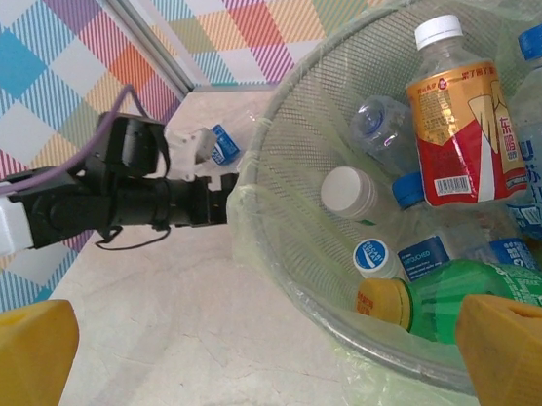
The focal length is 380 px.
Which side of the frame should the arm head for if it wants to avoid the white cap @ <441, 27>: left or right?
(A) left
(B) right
A

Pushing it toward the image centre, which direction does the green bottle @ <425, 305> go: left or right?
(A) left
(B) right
A

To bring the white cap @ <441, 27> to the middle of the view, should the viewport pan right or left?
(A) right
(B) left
A

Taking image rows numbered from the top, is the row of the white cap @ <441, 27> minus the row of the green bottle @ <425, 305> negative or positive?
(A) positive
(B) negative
B

